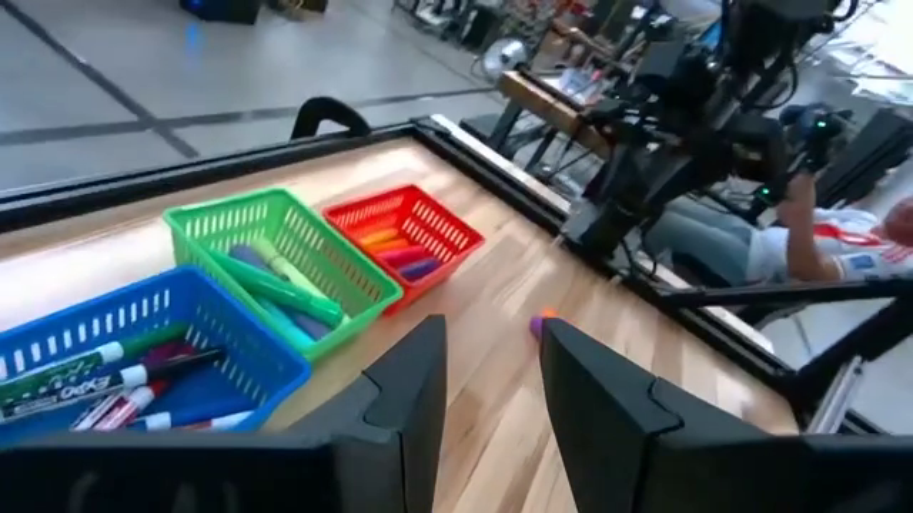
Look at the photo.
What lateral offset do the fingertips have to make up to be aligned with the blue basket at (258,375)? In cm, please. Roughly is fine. 14 centimeters to the left
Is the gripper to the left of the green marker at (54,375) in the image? nope
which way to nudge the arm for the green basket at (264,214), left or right left
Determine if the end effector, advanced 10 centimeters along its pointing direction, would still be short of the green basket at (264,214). yep
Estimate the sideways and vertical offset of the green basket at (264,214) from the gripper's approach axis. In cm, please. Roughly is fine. 18 centimeters to the left; 4 centimeters down
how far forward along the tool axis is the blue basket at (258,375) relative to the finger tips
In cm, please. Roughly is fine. about 16 centimeters
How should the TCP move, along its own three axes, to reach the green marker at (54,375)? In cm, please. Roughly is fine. 22 centimeters to the left; 8 centimeters down; 11 centimeters forward
